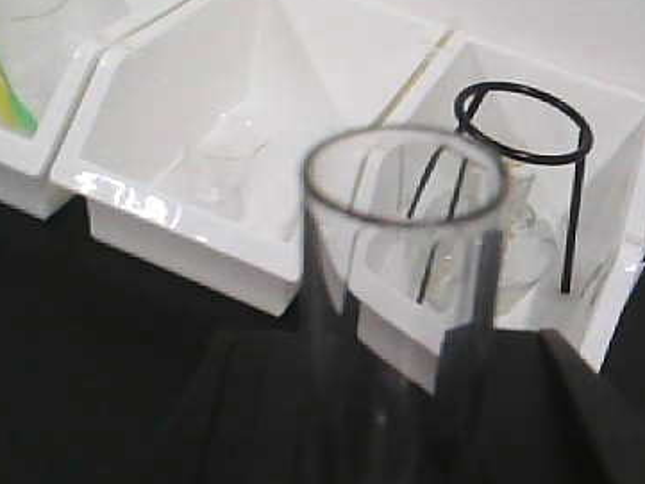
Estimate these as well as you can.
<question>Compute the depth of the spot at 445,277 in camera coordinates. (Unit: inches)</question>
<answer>4.0 in</answer>
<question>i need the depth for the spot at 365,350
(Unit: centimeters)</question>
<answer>10.1 cm</answer>
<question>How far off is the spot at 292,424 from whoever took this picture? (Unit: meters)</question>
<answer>0.100 m</answer>
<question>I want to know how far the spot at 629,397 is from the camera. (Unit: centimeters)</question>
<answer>52.4 cm</answer>
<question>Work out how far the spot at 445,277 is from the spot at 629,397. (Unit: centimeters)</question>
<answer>46.3 cm</answer>
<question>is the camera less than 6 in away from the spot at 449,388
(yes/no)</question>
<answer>yes</answer>
